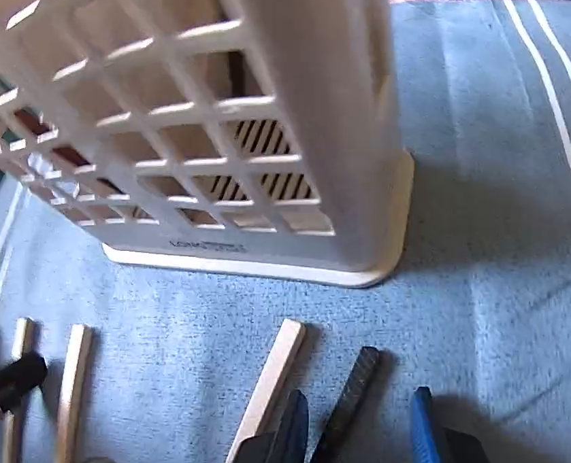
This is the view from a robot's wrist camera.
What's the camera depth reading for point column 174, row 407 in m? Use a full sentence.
Point column 174, row 407 has a depth from the camera of 0.140 metres.

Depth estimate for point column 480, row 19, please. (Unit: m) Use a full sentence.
The camera is separated from point column 480, row 19 by 0.186 metres.

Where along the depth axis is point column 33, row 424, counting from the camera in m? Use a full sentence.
The camera depth at point column 33, row 424 is 0.155 metres.

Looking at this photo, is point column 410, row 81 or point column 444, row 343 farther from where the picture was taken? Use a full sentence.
Comparing point column 444, row 343 and point column 410, row 81, the more distant object is point column 410, row 81.

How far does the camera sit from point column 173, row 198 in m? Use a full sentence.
Point column 173, row 198 appears at a camera distance of 0.119 metres.

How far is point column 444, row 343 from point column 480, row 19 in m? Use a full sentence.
From point column 444, row 343 to point column 480, row 19 it is 0.172 metres.

